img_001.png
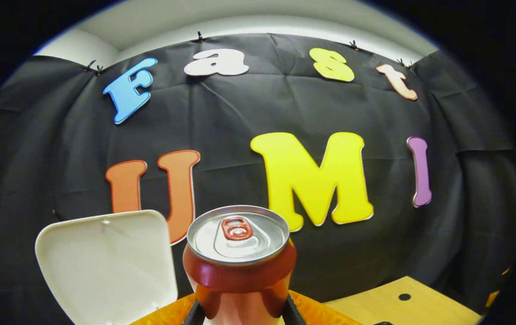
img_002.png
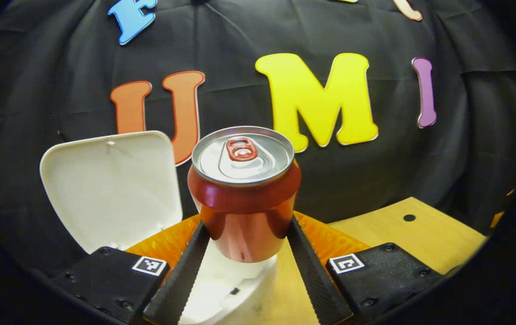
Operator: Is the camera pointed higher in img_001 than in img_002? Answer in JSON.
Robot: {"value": "yes"}
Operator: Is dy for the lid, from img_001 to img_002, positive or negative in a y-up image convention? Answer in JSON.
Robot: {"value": "positive"}
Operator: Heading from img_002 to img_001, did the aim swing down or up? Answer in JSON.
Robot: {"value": "up"}
